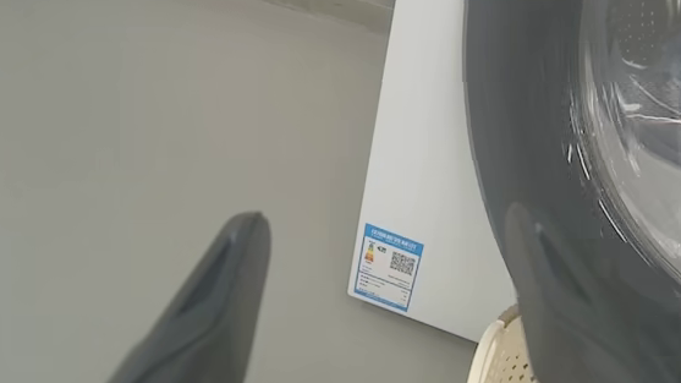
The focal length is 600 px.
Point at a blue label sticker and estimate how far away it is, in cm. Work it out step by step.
Pixel: (390, 255)
Opposite edges: (359, 260), (416, 277)
Apparent span = √((416 − 359)² + (277 − 260)²) = 59 px
Physical span ≈ 6.2 cm
Depth = focal length × physical span / apparent span = 600 × 6.2 / 59 = 63.1 cm
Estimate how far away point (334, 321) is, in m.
0.657
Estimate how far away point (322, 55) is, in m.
1.152
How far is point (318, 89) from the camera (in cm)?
106.6
